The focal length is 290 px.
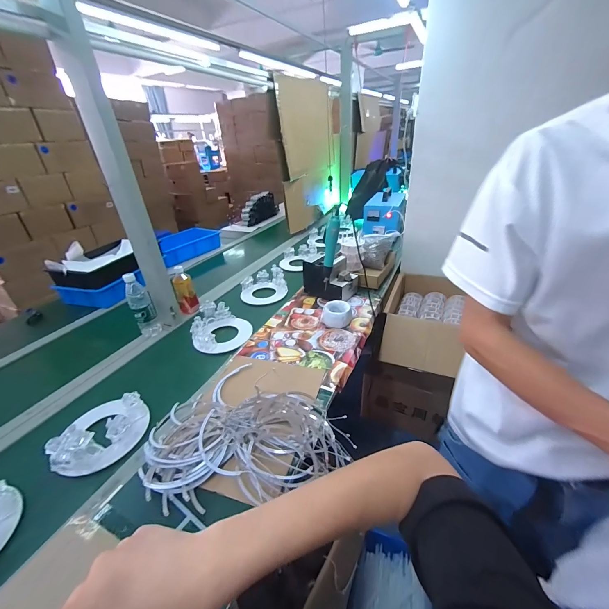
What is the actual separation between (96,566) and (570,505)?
0.623m

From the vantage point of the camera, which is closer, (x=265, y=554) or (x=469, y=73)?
(x=265, y=554)

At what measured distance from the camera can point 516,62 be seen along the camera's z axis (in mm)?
1045

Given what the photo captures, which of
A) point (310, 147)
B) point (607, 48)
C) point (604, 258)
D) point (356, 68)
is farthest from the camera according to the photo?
point (356, 68)

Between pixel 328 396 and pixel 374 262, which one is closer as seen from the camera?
pixel 328 396

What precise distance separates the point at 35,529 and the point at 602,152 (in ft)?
3.478

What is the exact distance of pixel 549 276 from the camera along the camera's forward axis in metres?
0.373

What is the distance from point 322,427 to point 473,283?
1.385 feet

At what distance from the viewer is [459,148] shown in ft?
4.016

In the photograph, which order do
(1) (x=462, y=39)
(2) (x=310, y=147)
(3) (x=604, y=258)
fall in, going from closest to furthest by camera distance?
(3) (x=604, y=258) < (1) (x=462, y=39) < (2) (x=310, y=147)

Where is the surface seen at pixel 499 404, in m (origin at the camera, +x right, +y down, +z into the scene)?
(0.326, 0.167, 0.479)

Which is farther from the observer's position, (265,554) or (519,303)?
(519,303)

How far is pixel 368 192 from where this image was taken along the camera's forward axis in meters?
2.373

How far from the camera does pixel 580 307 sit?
368 mm

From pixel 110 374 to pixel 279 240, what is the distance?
1.865m

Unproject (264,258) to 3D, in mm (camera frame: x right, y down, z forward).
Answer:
(-223, -263, 1647)

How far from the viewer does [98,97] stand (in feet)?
2.364

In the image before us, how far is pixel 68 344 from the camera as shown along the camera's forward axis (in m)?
1.201

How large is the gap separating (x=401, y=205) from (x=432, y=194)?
1.063ft

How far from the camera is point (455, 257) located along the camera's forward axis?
49.0 cm

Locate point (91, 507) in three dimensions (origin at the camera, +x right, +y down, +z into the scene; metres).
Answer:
(-0.412, 0.394, 0.562)

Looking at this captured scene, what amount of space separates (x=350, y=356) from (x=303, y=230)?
1.369 m

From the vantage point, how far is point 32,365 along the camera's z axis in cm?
111.4
